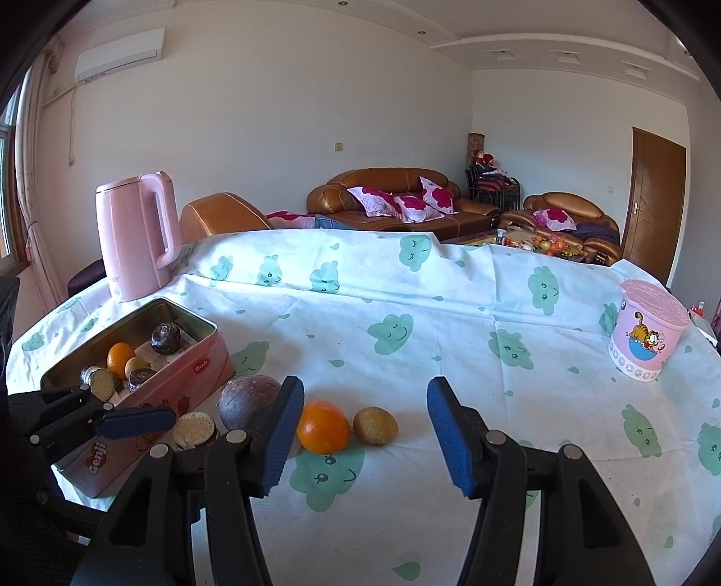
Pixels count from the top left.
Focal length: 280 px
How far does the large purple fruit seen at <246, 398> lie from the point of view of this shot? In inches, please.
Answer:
The camera is separated from the large purple fruit seen at <246, 398> by 6.1 inches.
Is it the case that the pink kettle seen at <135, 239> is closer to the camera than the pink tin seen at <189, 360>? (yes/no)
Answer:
No
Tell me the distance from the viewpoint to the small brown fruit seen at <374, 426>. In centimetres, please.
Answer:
Looking through the camera, the small brown fruit seen at <374, 426> is about 16.4 centimetres away.
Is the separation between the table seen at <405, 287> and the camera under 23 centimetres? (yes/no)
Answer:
No
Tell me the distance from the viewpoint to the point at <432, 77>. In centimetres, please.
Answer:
From the viewpoint of this photo, the point at <432, 77> is 268.8 centimetres away.
